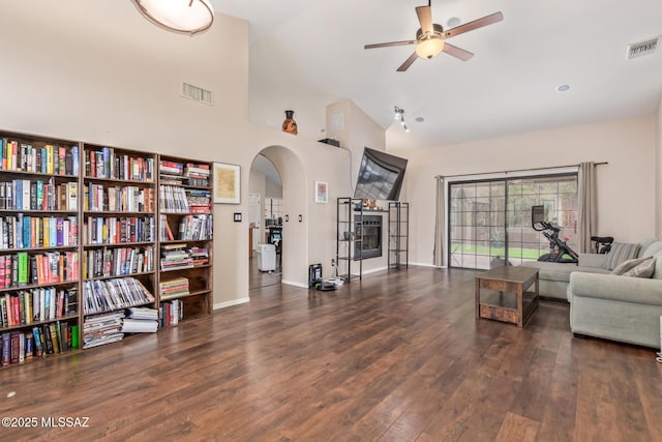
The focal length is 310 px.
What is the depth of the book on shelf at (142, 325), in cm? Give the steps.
Opposite edges: (122, 325), (158, 326)
Real span ~ 36.5 cm
Apparent span = sqrt((158 - 122)**2 + (326 - 325)**2) = 36 px
Distance = focal length * real span / apparent span = 310 * 36.5 / 36 = 314.3 cm
